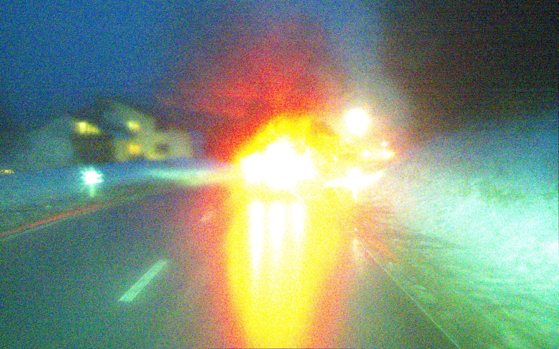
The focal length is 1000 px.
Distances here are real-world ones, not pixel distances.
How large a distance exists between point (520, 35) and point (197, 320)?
69.2 feet

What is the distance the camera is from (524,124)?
2321 centimetres

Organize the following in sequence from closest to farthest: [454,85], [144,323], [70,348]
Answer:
[70,348]
[144,323]
[454,85]

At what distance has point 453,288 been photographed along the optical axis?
10.8m

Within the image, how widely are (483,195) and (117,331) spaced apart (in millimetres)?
11636

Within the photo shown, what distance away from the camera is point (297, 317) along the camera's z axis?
936 cm

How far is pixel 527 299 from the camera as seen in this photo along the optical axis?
10059mm

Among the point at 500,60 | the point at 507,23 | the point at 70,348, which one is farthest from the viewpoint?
the point at 500,60

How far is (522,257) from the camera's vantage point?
12.5 m

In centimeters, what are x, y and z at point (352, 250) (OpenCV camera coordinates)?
(238, 251, 3163)

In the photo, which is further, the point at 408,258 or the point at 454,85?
the point at 454,85

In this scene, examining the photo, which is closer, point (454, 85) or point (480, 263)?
point (480, 263)

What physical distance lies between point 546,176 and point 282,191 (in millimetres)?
17316

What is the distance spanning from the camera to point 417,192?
2743 cm

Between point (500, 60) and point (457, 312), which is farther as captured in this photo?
point (500, 60)

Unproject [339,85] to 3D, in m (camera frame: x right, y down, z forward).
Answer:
(1.92, -2.65, 31.11)

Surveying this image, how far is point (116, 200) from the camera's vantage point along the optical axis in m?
29.6

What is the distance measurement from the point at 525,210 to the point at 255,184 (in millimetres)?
17856

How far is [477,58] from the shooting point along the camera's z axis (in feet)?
104

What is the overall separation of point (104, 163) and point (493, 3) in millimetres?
12284

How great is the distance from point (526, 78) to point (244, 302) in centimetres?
1741

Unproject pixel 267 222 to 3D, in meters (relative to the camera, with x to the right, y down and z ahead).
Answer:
(-0.33, 1.67, 32.55)

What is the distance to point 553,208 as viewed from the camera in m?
13.9
